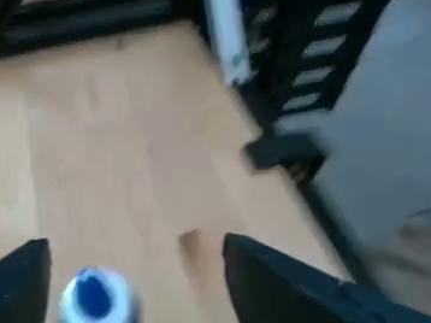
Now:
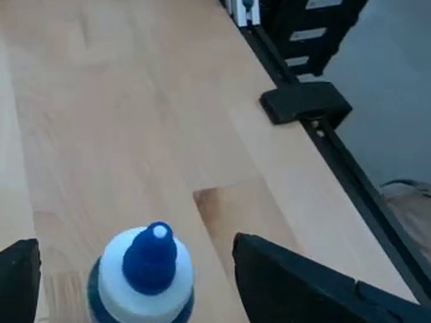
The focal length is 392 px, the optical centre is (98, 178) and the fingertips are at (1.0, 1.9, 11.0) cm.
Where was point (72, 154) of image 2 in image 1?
[76, 204]
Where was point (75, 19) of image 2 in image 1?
[84, 84]
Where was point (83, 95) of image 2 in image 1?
[87, 152]
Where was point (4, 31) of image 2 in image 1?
[23, 99]
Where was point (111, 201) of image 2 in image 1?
[107, 245]
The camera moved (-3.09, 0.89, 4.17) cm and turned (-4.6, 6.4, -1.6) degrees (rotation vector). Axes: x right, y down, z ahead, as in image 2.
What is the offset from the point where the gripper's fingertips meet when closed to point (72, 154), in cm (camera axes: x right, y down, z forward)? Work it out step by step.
Match in image 1: (76, 204)
Lens distortion: small
With the camera's turn undone = (76, 204) rotated by (4.6, -6.4, 1.6) degrees = (31, 171)
Parallax in x = 31 − 72 = -41 px
Pixels from centre = 31 − 98 = -67 px
Depth = (focal length × move right − pixels from centre × move ahead) / parallax = (392 × (-3.09) − (-67) × 4.17) / (-41) = (-1211.28 − (-279.39)) / (-41) = -931.89 / (-41) = 22.7 cm
Right of the camera = (x − centre x) × depth / focal length = (72 − 98) × 22.7 / 392 = -1.5 cm
Down from the camera = (y − centre y) × depth / focal length = (154 − 178) × 22.7 / 392 = -1.4 cm
Offset = (right, down, depth) − fingertips = (-1.5, -1.4, 22.7) − (1.0, 1.9, 11.0) = (-2.5, -3.3, 11.7) cm
Between the fingers? no
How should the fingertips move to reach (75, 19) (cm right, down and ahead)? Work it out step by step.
Match in image 1: (84, 84)
Lens distortion: small
With the camera's turn undone = (84, 84) rotated by (4.6, -6.4, 1.6) degrees = (42, 48)
Parallax in x = 42 − 75 = -33 px
Pixels from centre = 42 − 98 = -56 px
Depth = (focal length × move right − pixels from centre × move ahead) / parallax = (392 × (-3.09) − (-56) × 4.17) / (-33) = (-1211.28 − (-233.52)) / (-33) = -977.76 / (-33) = 29.6 cm
Right of the camera = (x − centre x) × depth / focal length = (75 − 98) × 29.6 / 392 = -1.7 cm
Down from the camera = (y − centre y) × depth / focal length = (19 − 178) × 29.6 / 392 = -12.0 cm
Offset = (right, down, depth) − fingertips = (-1.7, -12.0, 29.6) − (1.0, 1.9, 11.0) = (-2.7, -13.9, 18.6) cm
Between the fingers? no
